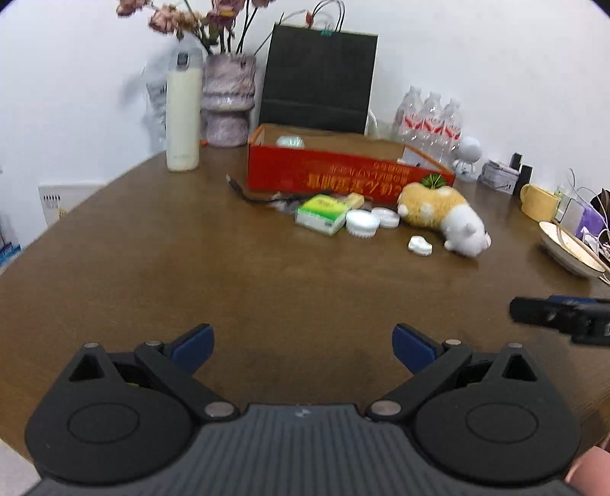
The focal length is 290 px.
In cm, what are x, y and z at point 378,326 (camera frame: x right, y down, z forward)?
(5.8, 5.5, 21.2)

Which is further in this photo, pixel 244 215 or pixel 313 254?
pixel 244 215

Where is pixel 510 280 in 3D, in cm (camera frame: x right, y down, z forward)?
(25.9, 3.1, 28.9)

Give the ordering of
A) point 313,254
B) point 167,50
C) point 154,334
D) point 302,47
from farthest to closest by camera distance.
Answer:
point 167,50 > point 302,47 > point 313,254 > point 154,334

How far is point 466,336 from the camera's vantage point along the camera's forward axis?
0.680 feet

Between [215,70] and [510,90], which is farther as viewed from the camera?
[510,90]

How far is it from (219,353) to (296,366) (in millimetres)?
52

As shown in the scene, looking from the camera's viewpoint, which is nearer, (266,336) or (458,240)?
(266,336)

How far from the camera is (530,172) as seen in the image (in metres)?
0.660

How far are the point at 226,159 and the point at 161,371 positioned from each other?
557 millimetres

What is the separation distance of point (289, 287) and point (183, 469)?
20.1 cm

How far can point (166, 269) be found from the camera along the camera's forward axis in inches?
9.37

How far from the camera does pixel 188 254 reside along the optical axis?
262 mm

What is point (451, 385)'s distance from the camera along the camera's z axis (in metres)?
0.071

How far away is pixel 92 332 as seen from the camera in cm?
16.4

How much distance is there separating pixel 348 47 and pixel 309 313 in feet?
2.037

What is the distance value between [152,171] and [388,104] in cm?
62.5

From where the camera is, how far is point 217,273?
24.4cm

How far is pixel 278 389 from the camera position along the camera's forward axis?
0.158 meters

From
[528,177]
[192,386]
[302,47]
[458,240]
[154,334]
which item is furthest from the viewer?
[528,177]

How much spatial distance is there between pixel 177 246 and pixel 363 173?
275 mm

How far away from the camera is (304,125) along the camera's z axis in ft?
2.072

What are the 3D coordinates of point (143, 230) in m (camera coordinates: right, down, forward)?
(-0.185, -0.029, 0.289)
